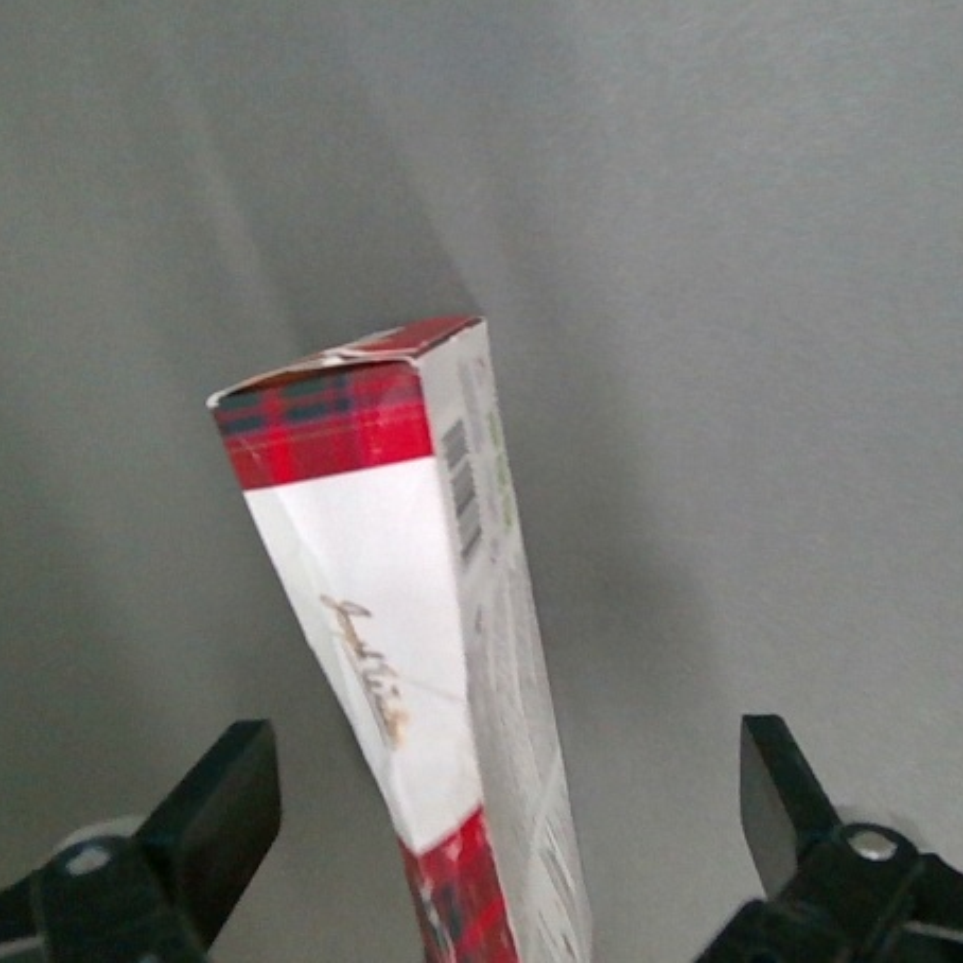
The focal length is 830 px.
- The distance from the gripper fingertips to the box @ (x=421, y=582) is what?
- Roughly 34 mm
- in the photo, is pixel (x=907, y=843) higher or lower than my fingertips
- Lower
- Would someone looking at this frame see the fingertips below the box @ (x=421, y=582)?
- Yes
